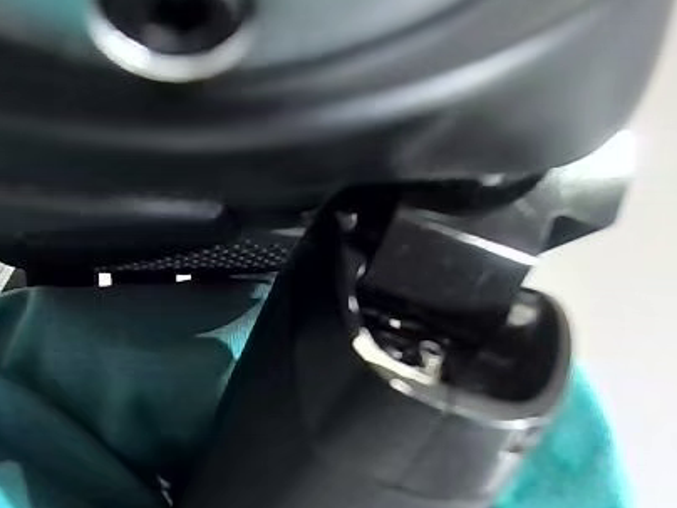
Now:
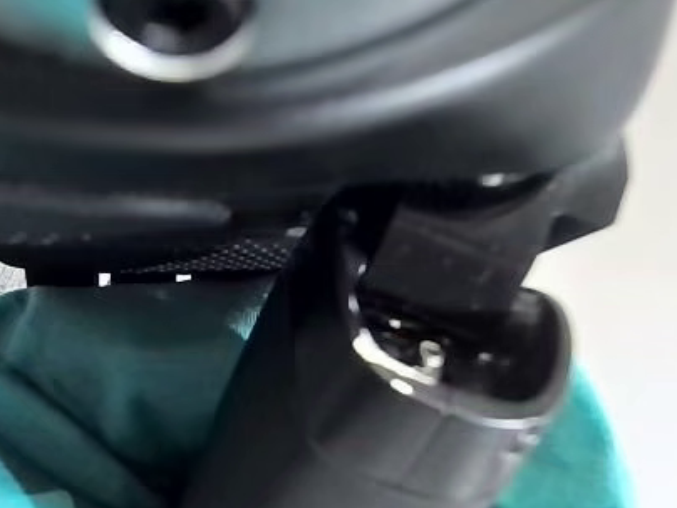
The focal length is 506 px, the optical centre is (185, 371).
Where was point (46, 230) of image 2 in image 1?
on the gripper
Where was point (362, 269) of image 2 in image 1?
on the gripper
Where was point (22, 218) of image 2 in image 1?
on the gripper
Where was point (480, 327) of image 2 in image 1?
on the gripper
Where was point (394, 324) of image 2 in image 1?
on the gripper
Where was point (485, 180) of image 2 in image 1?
on the gripper
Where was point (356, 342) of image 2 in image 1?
on the gripper
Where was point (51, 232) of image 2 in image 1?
on the gripper
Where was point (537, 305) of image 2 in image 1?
on the gripper
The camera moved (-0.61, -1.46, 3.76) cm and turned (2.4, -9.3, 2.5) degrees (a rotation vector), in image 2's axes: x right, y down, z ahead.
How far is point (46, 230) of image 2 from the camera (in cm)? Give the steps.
Match in image 1: it moves with the camera, so can't triangulate
Estimated depth ≈ 6.5 cm
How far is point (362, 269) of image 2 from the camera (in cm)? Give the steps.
Match in image 1: it moves with the camera, so can't triangulate
Estimated depth ≈ 6.0 cm
